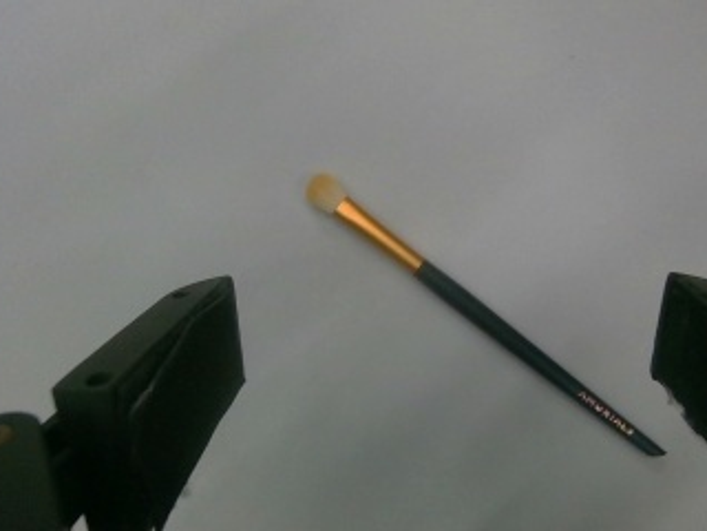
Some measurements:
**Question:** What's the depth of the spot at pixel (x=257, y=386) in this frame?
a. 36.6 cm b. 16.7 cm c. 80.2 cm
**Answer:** b

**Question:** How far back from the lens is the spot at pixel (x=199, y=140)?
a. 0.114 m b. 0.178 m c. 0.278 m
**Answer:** b

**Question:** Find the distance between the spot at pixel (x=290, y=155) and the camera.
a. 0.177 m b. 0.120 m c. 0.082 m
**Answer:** a

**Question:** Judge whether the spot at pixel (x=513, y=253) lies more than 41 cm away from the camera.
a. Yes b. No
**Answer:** b

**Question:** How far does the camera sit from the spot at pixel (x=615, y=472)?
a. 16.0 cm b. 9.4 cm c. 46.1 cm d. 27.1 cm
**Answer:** a

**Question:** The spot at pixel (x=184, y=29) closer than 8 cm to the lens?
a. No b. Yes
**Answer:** a

